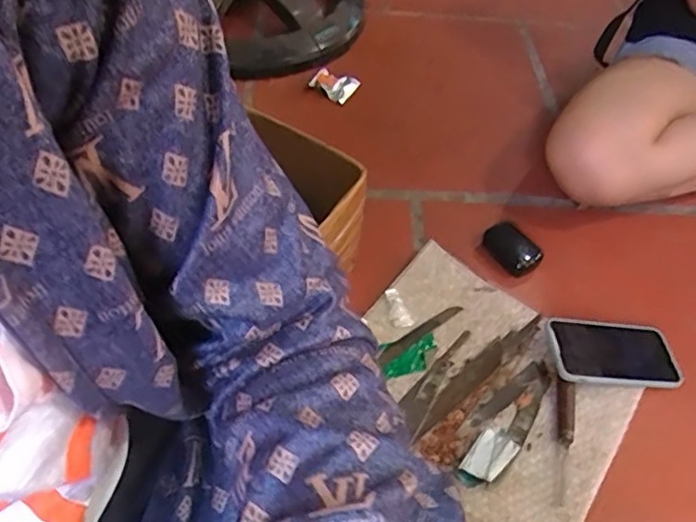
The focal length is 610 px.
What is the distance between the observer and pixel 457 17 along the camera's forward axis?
1172 millimetres

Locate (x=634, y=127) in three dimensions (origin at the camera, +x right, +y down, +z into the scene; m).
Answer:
(0.355, -0.166, 0.762)

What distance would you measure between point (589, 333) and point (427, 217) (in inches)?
10.29

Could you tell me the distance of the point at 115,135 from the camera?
205mm

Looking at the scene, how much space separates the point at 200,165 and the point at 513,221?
2.152 ft

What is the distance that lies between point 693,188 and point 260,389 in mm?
815

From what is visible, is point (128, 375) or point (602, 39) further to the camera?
point (602, 39)

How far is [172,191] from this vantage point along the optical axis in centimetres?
22.5

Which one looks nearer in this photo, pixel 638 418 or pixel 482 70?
pixel 638 418

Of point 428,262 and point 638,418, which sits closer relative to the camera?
point 638,418

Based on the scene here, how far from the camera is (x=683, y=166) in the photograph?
0.758 meters

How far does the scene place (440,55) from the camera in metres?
1.058

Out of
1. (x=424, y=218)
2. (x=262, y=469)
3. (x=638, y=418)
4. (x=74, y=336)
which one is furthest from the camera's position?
(x=424, y=218)

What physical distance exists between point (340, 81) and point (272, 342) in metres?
0.792

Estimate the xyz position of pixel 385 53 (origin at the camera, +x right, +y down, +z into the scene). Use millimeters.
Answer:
(65, -358, 1060)

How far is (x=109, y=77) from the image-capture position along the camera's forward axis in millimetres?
191

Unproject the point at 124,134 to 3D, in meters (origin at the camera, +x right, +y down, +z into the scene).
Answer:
(-0.075, -0.042, 0.207)

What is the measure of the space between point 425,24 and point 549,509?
847 millimetres

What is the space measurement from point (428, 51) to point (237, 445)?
93.0cm

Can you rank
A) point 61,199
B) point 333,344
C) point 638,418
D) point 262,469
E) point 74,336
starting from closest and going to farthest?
point 61,199 → point 74,336 → point 262,469 → point 333,344 → point 638,418

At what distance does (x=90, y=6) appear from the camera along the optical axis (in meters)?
0.182

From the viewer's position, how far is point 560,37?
1202mm

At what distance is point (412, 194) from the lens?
86.7 cm
